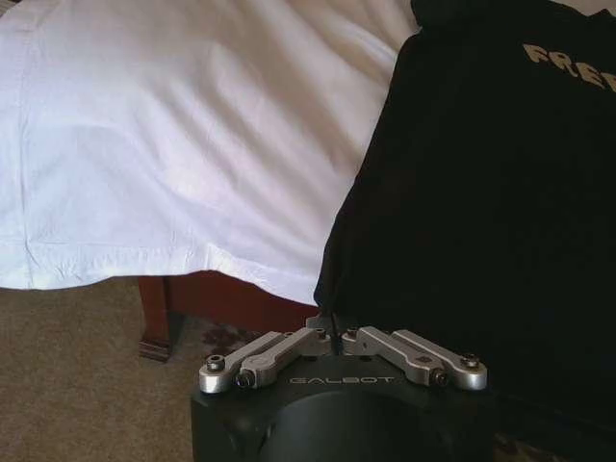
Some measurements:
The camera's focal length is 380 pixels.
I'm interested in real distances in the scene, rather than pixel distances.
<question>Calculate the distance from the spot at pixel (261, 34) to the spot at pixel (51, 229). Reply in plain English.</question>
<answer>Around 23.8 cm.</answer>
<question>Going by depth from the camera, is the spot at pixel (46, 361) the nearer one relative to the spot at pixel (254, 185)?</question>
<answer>no</answer>
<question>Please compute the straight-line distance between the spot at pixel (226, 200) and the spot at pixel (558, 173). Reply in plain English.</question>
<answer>My estimate is 32.1 cm.</answer>
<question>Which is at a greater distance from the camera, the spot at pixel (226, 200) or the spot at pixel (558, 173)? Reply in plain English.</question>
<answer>The farther one is the spot at pixel (558, 173).</answer>
